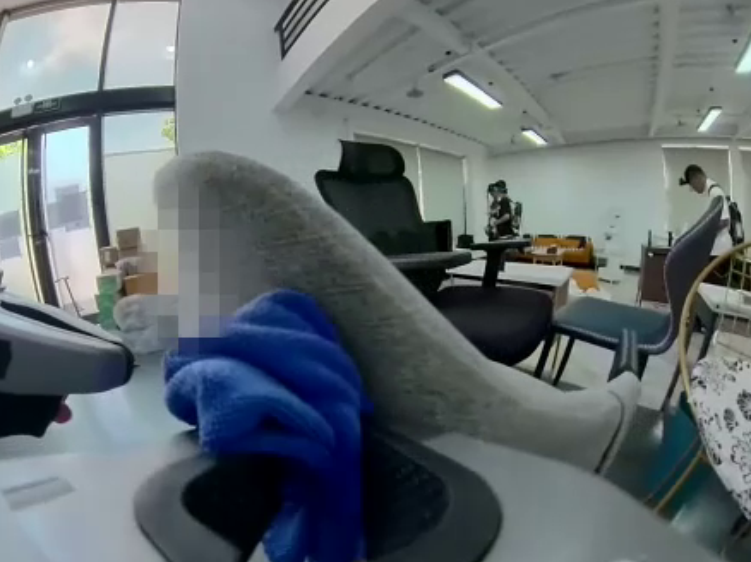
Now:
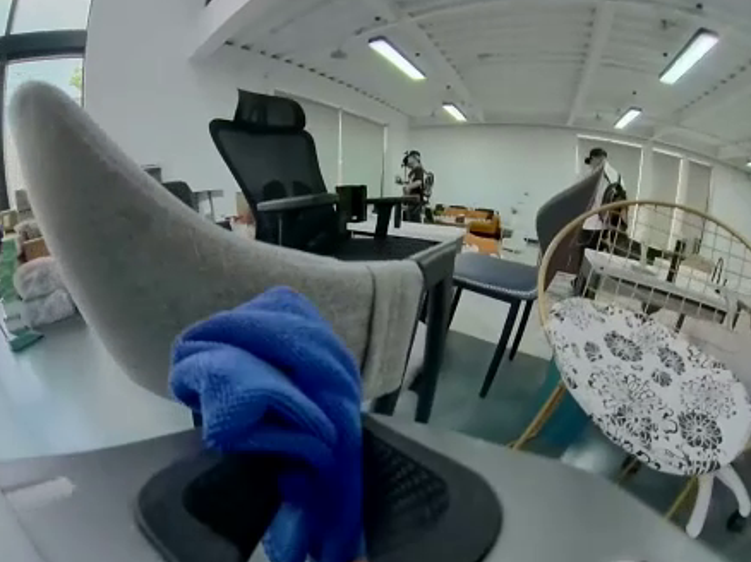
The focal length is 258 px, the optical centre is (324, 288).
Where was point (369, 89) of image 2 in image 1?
[444, 123]
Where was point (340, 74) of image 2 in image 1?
[416, 111]
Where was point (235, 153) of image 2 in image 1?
[342, 204]
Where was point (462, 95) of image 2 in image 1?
[539, 118]
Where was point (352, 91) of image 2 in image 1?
[428, 127]
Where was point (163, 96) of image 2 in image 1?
[252, 146]
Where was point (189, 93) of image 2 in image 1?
[276, 142]
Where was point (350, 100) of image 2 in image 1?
[427, 136]
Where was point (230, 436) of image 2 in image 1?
on the gripper
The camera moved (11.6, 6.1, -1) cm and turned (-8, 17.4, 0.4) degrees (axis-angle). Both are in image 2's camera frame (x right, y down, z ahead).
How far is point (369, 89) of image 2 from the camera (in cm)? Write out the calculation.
Same point in image 1: (444, 123)
Lens distortion: too large to triangulate
Depth ≈ 402.5 cm
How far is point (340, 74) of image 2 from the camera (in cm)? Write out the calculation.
Same point in image 1: (416, 111)
Lens distortion: too large to triangulate
Depth ≈ 341.5 cm
